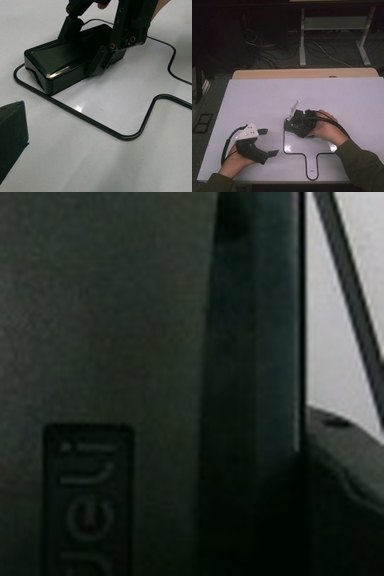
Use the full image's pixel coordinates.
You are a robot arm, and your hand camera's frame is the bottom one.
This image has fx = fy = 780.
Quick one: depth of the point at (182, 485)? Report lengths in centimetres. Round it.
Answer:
8 centimetres
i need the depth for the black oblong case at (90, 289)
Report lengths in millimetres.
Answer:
77 millimetres
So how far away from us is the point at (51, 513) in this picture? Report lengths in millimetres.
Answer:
75 millimetres
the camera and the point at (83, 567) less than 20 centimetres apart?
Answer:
yes
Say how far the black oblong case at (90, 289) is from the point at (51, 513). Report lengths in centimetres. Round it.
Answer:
2 centimetres
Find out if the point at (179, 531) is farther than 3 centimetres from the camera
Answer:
yes
